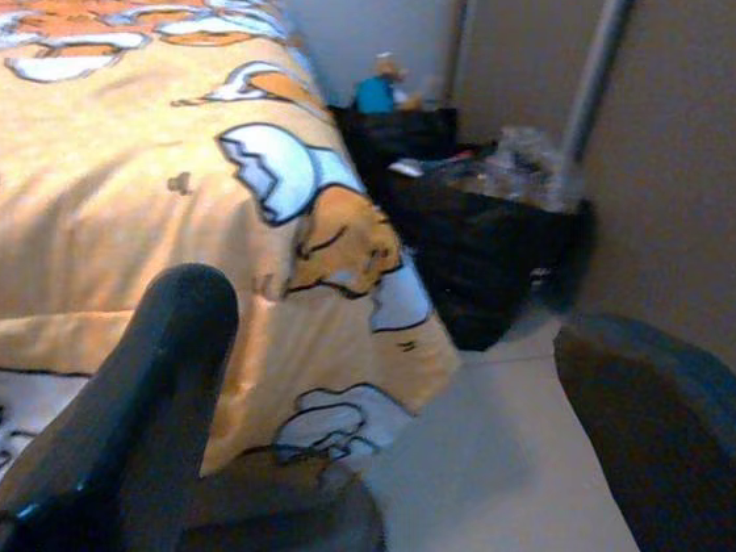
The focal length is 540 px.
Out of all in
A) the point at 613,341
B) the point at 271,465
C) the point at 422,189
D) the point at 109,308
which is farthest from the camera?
the point at 422,189

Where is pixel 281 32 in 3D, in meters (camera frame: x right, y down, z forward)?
(-0.154, -0.435, 0.951)

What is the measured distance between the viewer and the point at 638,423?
0.268 ft

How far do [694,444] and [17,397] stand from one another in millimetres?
558

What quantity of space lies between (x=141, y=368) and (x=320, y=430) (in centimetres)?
59.3

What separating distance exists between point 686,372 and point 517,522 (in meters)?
0.873

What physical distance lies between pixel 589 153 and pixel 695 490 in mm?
1187

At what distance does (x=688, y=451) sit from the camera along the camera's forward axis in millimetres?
72

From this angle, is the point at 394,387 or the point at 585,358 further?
the point at 394,387

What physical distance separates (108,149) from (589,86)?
37.50 inches

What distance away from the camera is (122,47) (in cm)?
69.1

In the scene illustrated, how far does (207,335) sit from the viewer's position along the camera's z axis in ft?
0.284

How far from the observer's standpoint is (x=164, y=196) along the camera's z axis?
1.524 ft

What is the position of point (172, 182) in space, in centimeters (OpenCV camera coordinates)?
(-17.3, -8.3, 46.9)

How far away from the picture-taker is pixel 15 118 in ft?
1.652

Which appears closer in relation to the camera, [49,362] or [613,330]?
[613,330]

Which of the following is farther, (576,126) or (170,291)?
(576,126)

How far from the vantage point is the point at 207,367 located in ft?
0.284

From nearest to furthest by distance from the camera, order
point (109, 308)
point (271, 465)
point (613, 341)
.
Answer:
point (613, 341)
point (109, 308)
point (271, 465)

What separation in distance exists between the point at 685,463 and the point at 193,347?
0.233 ft

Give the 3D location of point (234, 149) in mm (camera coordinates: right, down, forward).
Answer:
(-126, -119, 500)

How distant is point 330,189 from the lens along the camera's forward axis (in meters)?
0.526

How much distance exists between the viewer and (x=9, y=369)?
1.541 ft
